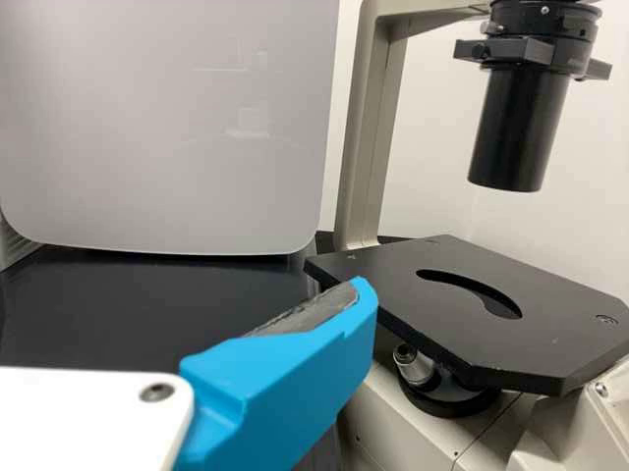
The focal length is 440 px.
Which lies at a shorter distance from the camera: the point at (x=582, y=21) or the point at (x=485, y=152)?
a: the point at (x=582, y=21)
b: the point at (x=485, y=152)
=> a: the point at (x=582, y=21)
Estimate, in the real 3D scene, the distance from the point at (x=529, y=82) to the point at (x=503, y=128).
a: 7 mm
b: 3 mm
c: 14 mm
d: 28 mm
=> d: 28 mm
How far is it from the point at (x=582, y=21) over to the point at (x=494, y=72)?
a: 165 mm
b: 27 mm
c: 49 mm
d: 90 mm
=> c: 49 mm
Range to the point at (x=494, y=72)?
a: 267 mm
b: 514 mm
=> a: 267 mm
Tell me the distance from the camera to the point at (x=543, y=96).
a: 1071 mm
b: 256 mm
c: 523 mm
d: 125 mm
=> b: 256 mm
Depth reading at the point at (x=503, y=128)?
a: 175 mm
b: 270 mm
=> b: 270 mm
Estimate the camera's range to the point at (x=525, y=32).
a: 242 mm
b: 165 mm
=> a: 242 mm
